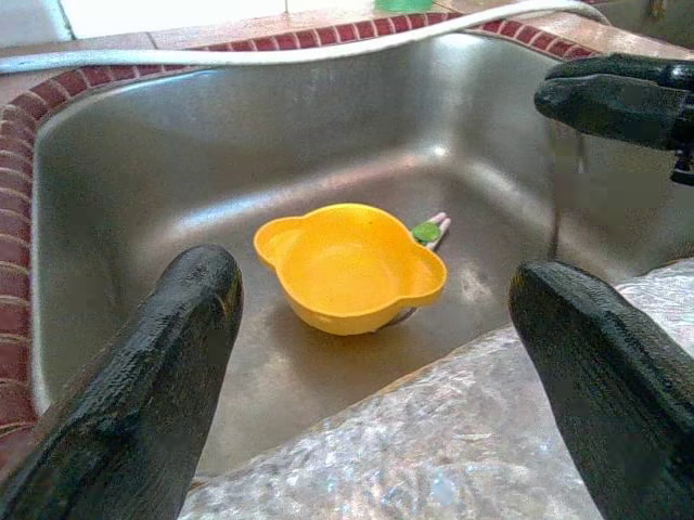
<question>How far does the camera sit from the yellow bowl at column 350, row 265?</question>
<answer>34 centimetres</answer>
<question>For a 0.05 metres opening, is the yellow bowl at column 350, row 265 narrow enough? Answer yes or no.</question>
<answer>no</answer>
